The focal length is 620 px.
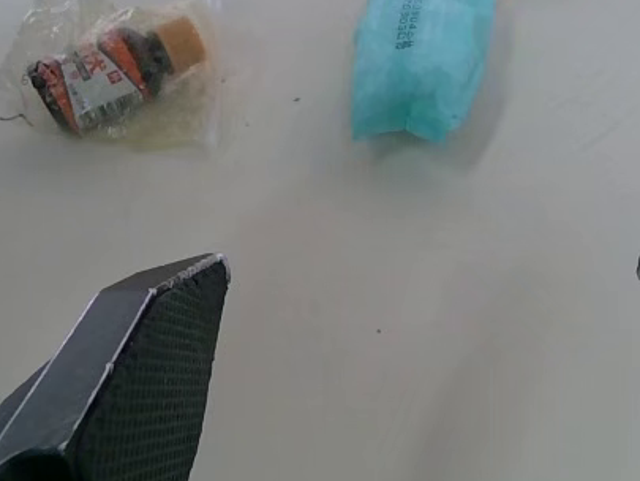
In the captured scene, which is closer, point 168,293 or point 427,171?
point 168,293

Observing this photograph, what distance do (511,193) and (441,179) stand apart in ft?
0.077

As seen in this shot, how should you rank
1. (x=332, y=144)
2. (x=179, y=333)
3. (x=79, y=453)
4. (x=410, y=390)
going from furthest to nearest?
(x=332, y=144) > (x=410, y=390) > (x=179, y=333) > (x=79, y=453)

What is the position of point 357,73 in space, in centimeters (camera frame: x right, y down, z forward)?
(1.3, -5.8, 21.2)

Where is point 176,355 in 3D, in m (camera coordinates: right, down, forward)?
(-0.018, 0.015, 0.080)

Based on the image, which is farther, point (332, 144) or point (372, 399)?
point (332, 144)

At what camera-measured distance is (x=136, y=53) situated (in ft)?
0.774

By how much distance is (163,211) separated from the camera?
0.215m

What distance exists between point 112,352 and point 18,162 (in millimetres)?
199

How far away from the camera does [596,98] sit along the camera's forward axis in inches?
8.47

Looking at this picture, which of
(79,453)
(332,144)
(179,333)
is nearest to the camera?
(79,453)

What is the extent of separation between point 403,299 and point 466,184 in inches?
1.92

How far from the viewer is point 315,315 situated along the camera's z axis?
0.179 m

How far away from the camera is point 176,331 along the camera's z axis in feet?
0.264

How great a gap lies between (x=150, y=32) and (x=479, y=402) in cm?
18.1

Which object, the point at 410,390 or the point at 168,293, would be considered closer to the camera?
the point at 168,293

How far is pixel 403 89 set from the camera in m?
0.201

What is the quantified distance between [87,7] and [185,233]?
0.483ft

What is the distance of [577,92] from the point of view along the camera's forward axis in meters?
0.218

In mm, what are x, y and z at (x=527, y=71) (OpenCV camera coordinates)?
(79, -65, 228)

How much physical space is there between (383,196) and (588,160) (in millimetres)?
71

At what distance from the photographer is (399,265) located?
0.611 feet

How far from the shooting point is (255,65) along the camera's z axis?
25.3 cm
